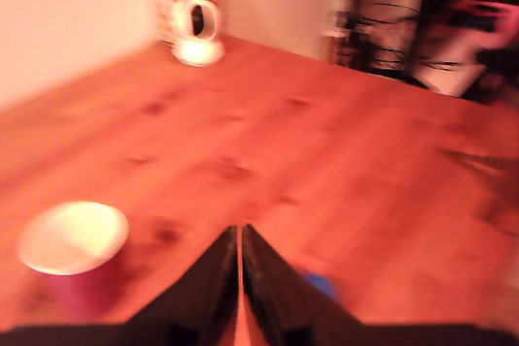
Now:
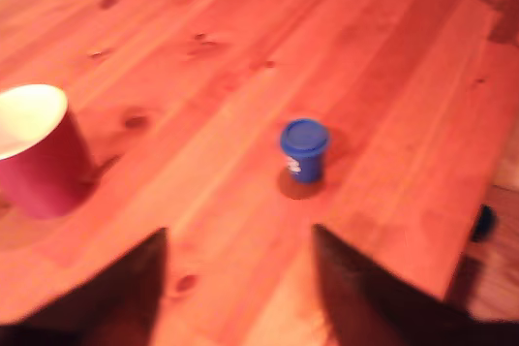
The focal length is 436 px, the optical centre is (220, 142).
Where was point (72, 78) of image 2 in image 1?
[116, 180]
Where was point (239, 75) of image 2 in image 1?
[261, 206]
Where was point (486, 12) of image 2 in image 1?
[478, 188]
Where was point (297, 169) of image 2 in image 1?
hidden
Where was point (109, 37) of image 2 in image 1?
[153, 145]
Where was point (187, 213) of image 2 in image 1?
hidden
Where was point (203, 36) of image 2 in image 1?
[234, 160]
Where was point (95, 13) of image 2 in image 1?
[143, 117]
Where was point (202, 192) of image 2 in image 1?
hidden
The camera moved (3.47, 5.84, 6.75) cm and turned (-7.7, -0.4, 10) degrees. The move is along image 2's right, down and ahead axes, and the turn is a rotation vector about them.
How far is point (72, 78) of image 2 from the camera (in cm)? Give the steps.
Same point in image 1: (116, 180)
Lens distortion: small
With the camera's turn undone = (116, 180) rotated by (7.7, 0.4, -10) degrees = (123, 139)
Shift in y = 139 - 78 = 61 px
Pixels from centre = 139 - 142 = -3 px
Depth = (focal length * move down - pixels from centre * move ahead) / shift = (436 * 5.84 - (-3) * 6.75) / 61 = (2546.24 - (-20.25)) / 61 = 2566.49 / 61 = 42.1 cm
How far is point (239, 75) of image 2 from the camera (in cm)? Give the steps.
Same point in image 1: (261, 206)
Lens distortion: small
With the camera's turn undone = (261, 206) rotated by (7.7, 0.4, -10) degrees = (269, 139)
Shift in y = 139 - 75 = 64 px
Pixels from centre = 139 - 142 = -3 px
Depth = (focal length * move down - pixels from centre * move ahead) / shift = (436 * 5.84 - (-3) * 6.75) / 64 = (2546.24 - (-20.25)) / 64 = 2566.49 / 64 = 40.1 cm
